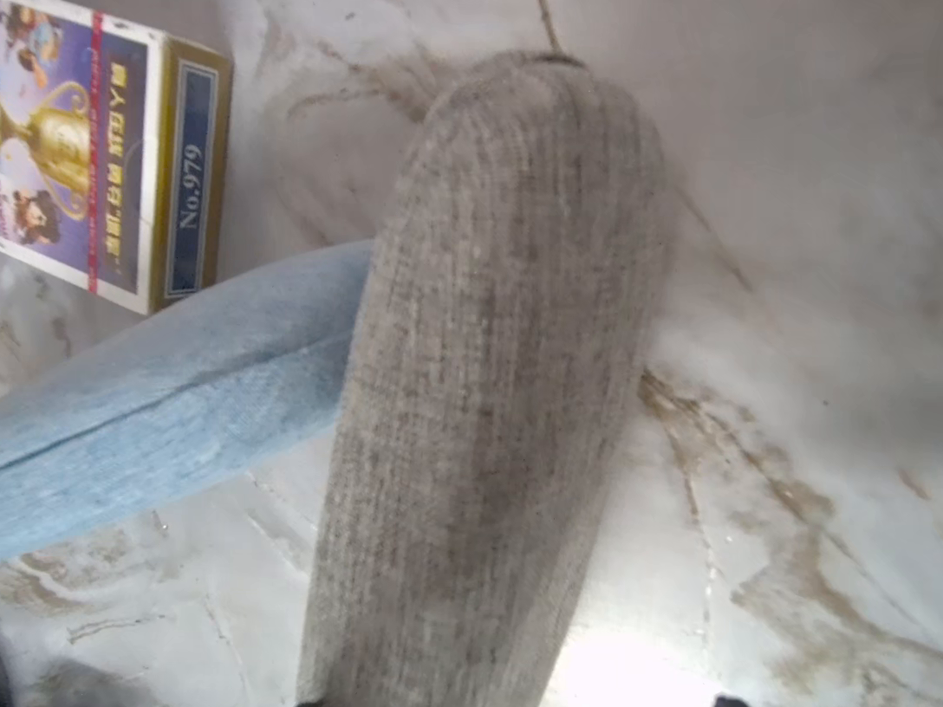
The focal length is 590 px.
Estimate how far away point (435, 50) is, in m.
0.12
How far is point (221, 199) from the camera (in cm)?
14.7
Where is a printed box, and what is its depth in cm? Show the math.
Location: (63, 113)
Opposite edges: (8, 254), (83, 8)
Size in the image = sqrt((83 - 8)**2 + (254 - 8)**2) = 257 px
Actual size ~ 6.3 cm
Depth = focal length * actual size / size in the image = 590 * 6.3 / 257 = 14.5 cm
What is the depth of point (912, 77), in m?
0.10
